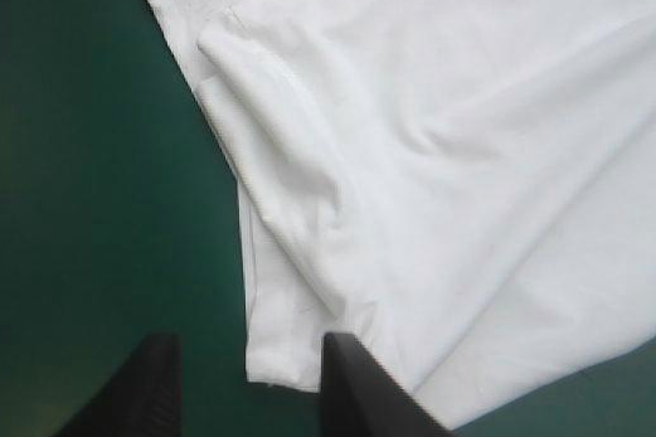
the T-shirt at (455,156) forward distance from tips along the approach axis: 22.9 cm
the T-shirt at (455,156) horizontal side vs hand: right
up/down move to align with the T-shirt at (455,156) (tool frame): down 2.0 cm
